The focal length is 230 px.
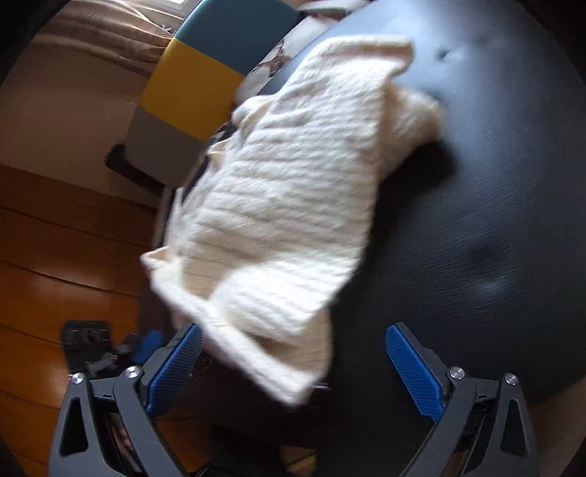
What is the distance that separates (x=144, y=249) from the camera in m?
1.370

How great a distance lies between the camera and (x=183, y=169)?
103.6cm

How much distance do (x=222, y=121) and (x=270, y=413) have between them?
105.2 cm

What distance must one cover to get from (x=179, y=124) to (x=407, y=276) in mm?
1115

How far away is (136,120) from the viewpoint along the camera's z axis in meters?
0.771

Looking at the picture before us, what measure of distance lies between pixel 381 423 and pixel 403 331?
0.063 metres

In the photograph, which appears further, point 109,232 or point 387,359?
point 109,232

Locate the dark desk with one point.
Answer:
[494, 183]

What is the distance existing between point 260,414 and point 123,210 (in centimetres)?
178.1

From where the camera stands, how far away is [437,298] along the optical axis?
0.315ft

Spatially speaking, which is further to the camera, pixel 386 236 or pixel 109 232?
pixel 109 232

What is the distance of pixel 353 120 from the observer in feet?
0.390

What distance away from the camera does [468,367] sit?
0.244 ft

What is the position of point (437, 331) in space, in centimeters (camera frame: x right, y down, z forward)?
(7.4, 3.8, 9.2)

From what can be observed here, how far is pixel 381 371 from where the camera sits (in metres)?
0.109

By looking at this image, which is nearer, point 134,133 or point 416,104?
point 416,104

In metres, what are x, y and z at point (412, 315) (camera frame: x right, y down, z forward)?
(0.064, 0.031, 0.104)

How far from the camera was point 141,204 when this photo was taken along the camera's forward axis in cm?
148.2
